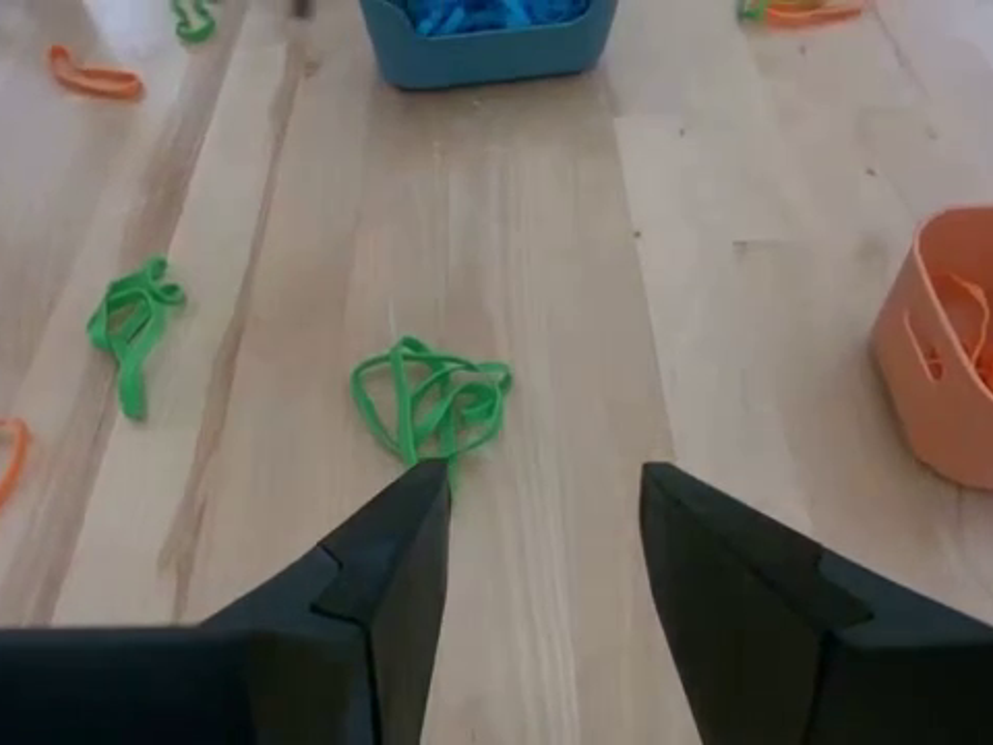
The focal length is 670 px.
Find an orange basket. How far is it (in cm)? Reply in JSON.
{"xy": [985, 245], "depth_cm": 26.4}
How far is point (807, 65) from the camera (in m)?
0.407
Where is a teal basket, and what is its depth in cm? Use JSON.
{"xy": [425, 63], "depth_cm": 37.7}
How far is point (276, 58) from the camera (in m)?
0.423
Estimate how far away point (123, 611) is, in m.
0.241
